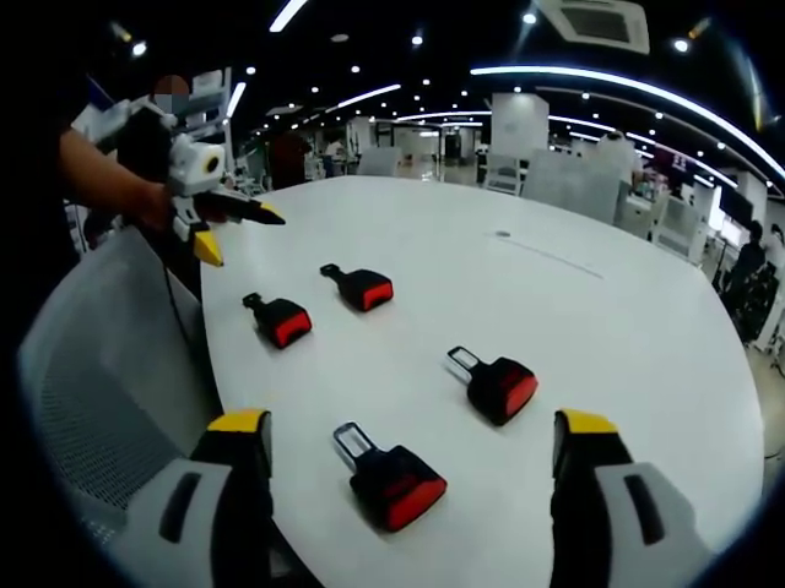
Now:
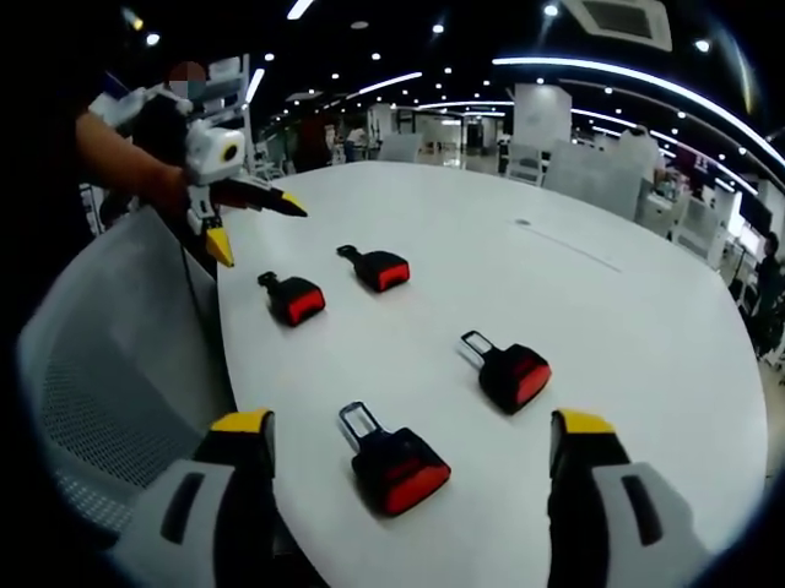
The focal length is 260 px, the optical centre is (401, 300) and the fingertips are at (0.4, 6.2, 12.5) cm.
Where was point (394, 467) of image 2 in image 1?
[392, 485]
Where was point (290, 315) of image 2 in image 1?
[277, 338]
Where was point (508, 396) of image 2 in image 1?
[497, 408]
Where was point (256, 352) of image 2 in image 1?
[245, 373]
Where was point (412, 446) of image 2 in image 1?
[407, 462]
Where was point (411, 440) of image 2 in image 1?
[406, 457]
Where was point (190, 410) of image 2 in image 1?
[179, 433]
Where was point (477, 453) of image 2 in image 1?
[470, 466]
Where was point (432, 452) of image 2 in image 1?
[427, 467]
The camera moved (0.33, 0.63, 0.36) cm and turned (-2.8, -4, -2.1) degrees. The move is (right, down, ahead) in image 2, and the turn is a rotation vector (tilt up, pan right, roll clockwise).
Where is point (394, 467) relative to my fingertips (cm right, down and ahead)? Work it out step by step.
Match in image 1: (392, 485)
Lens distortion: too large to triangulate
Depth by eye ~ 13.0 cm
Right of the camera ~ -0.4 cm
Down from the camera ~ 9.9 cm
From the fingertips = (right, down, depth) - fingertips = (-0.4, 9.9, 13.0) - (0.4, 6.2, 12.5) = (-0.8, 3.7, 0.5) cm
Between the fingers? no
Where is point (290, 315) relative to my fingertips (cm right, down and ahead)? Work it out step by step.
Match in image 1: (277, 338)
Lens distortion: small
Without the rotation = (277, 338) rotated by (2.8, 4, 2.1) degrees = (298, 320)
Disparity in x = 298 - 290 = 8 px, too small to triangulate
Depth by eye ~ 26.3 cm
Right of the camera ~ -12.0 cm
Down from the camera ~ 1.6 cm
From the fingertips = (right, down, depth) - fingertips = (-12.0, 1.6, 26.3) - (0.4, 6.2, 12.5) = (-12.4, -4.6, 13.8) cm
Between the fingers? no
